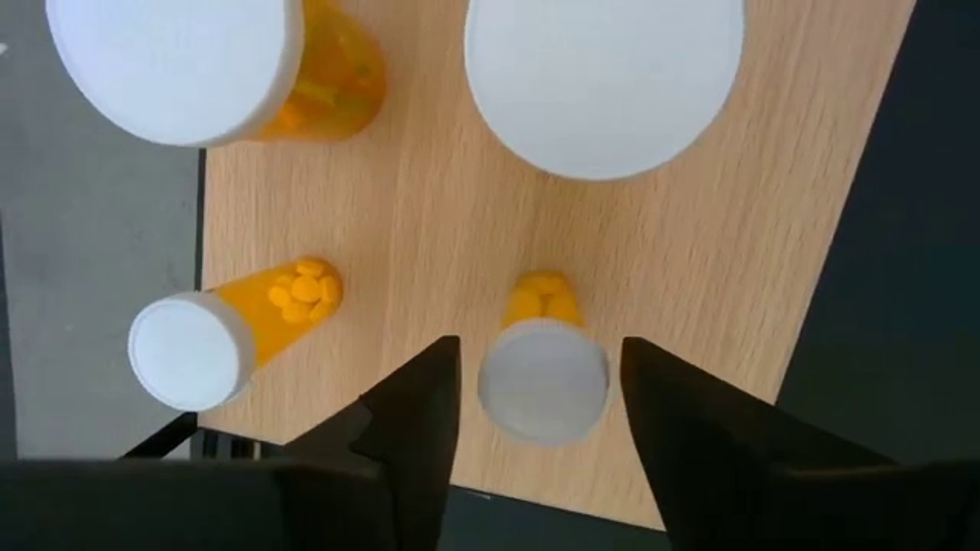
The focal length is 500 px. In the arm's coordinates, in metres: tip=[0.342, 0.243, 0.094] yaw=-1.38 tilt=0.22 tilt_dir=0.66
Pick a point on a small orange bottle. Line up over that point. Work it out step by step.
Small orange bottle: at (545, 375)
Going straight down, the gripper lands at: (540, 367)
Offset right in the image: about 0.001 m
Offset up in the image: about 0.001 m
Image right, in the arm's axes = (cos(yaw), sin(yaw)) = (cos(-1.38), sin(-1.38)) = (0.190, -0.982)
Image up, in the arm's axes = (-sin(yaw), cos(yaw)) = (0.982, 0.190)
Move = offset right * image right + offset up * image up = 0.001 * (0.190, -0.982) + 0.001 * (0.982, 0.190) = (0.001, -0.001) m
New position = tip + move = (0.342, 0.243) + (0.001, -0.001) = (0.343, 0.242) m
Distance to move = sqrt(0.001^2 + (-0.001)^2) = 0.001 m
Lined up already (within 0.02 m)? 0.001 < 0.02, so yes
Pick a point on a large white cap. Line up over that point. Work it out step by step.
Large white cap: at (604, 77)
Going straight down, the gripper lands at: (540, 367)
Offset right in the image: about 0.011 m
Offset up in the image: about 0.057 m
Image right, in the arm's axes = (cos(yaw), sin(yaw)) = (cos(-1.38), sin(-1.38)) = (0.190, -0.982)
Image up, in the arm's axes = (-sin(yaw), cos(yaw)) = (0.982, 0.190)
Move = offset right * image right + offset up * image up = 0.011 * (0.190, -0.982) + 0.057 * (0.982, 0.190) = (0.058, 0.000) m
New position = tip + move = (0.342, 0.243) + (0.058, 0.000) = (0.400, 0.243) m
Distance to move = sqrt(0.058^2 + 0.000^2) = 0.058 m
Lined up already (within 0.02 m)? 0.058 >= 0.02, so no
